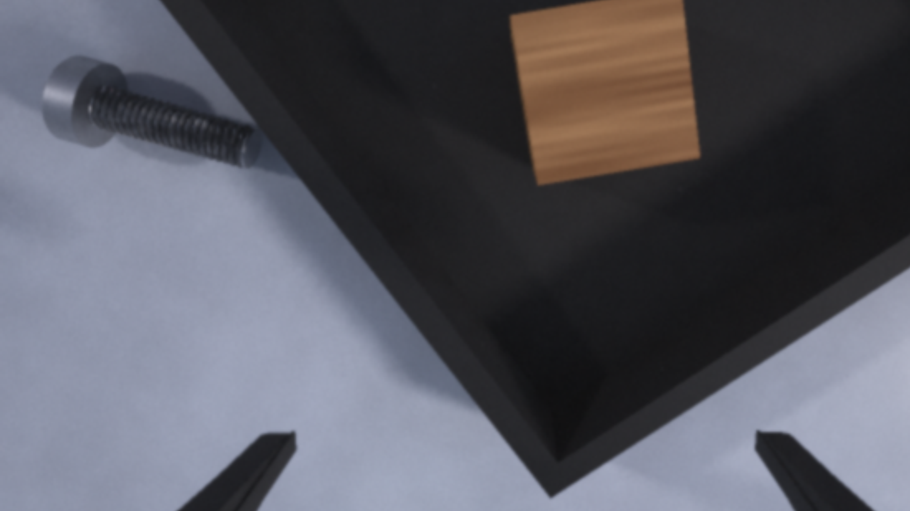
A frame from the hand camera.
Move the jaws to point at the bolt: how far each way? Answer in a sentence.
The in-plane displacement between the gripper axis and the bolt amounts to 10.8 centimetres left and 7.0 centimetres up.
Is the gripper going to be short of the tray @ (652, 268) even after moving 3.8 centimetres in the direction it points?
Yes.
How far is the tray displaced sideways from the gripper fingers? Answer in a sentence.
The side-to-side move that centers the gripper on the tray is 3.7 centimetres right.
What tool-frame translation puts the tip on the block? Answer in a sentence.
Using the gripper's own axes, the move from the fingertips to the block is 1.8 centimetres right, 7.5 centimetres up and 1.9 centimetres forward.
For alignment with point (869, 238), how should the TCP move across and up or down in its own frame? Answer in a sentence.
Lining the jaws up with point (869, 238) requires a translation of 9.1 centimetres right and 3.6 centimetres up.
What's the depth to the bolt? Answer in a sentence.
The range from the camera to the bolt is 16.2 centimetres.
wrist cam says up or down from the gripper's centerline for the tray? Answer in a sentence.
To line up on the tray, the camera view shows the gripper should go up.
